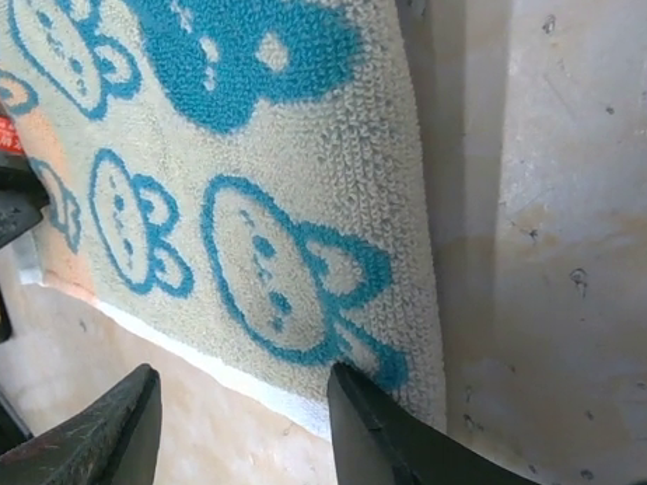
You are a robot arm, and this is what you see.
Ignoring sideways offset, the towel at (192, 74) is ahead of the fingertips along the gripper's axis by 4.7 cm.
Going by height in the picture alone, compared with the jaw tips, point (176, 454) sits lower.
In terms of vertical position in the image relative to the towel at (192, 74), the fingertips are further down.
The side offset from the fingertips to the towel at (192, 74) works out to 1.3 cm to the left.
